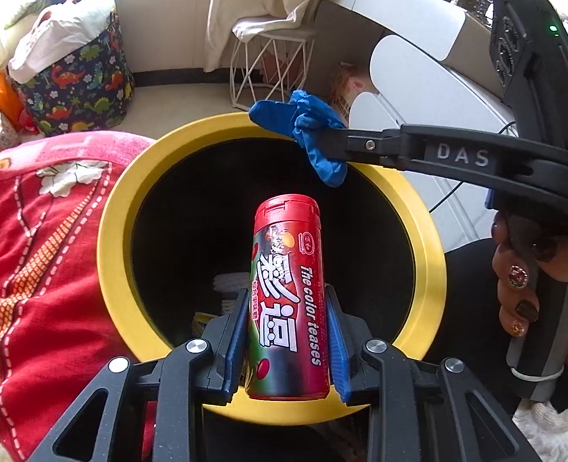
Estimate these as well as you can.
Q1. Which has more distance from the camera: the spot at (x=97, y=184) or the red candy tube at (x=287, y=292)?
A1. Probably the spot at (x=97, y=184).

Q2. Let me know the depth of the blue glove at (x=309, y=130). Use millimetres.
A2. I'd estimate 156 millimetres.

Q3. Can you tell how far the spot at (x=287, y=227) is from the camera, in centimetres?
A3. 11.2 centimetres or so.

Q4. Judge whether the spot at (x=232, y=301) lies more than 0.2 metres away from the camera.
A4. yes

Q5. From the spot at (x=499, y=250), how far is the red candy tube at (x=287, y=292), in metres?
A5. I get 0.112 metres.

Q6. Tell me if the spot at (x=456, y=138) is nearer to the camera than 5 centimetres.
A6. no

